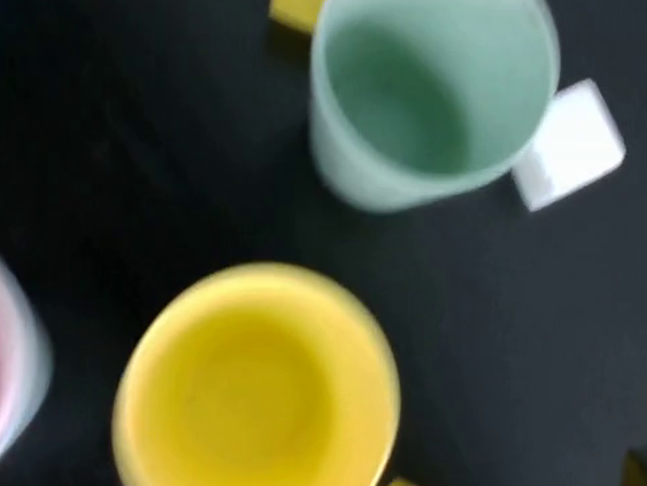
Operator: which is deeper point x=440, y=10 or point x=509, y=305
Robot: point x=509, y=305
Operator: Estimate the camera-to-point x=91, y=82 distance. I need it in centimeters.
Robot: ~34 centimetres
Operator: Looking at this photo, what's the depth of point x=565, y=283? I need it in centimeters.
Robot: ~35 centimetres
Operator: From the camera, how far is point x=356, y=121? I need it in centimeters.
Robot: ~35 centimetres
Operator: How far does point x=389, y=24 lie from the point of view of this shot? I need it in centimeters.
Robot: ~31 centimetres
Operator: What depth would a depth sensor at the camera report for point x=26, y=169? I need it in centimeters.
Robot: ~33 centimetres
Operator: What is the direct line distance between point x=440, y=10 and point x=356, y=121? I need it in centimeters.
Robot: ~7 centimetres
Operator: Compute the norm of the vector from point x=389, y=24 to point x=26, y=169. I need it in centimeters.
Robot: ~15 centimetres
